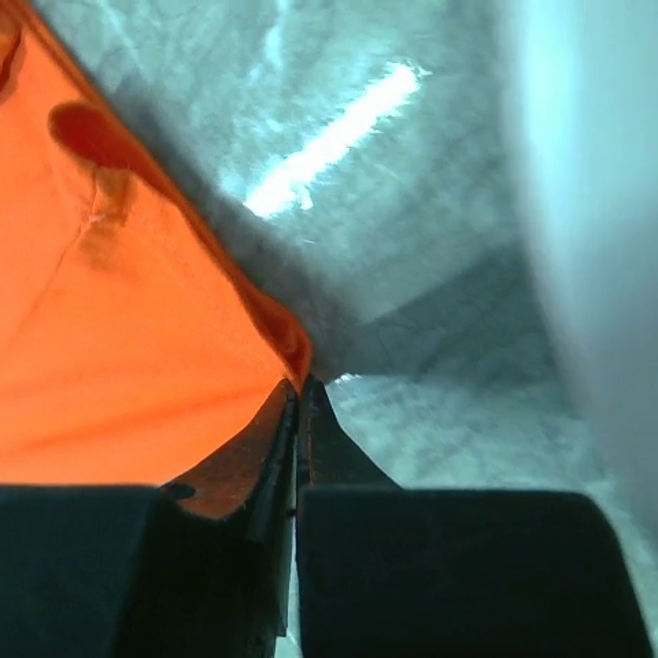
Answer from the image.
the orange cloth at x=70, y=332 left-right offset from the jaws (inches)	3.1 left
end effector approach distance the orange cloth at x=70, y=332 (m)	0.031
